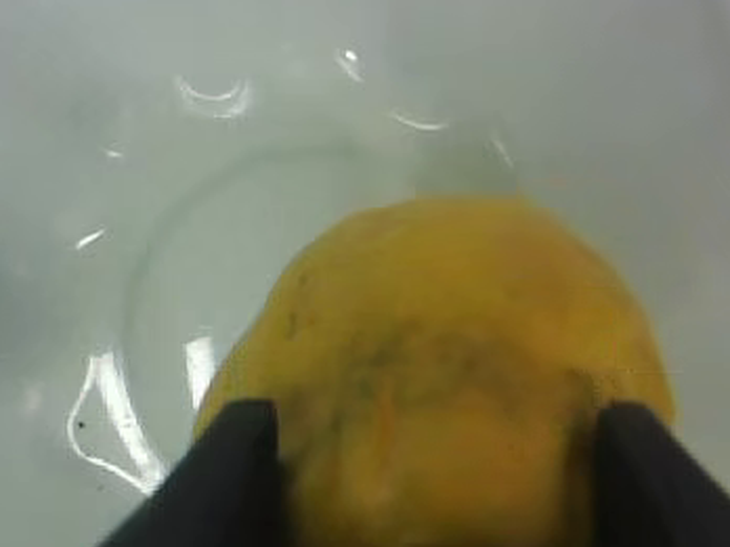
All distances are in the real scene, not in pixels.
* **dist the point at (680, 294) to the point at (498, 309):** 14.4 centimetres.
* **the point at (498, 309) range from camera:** 11.5 centimetres.
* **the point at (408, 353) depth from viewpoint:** 10.8 centimetres.
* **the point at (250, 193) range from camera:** 25.6 centimetres.
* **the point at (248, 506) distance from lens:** 9.9 centimetres.
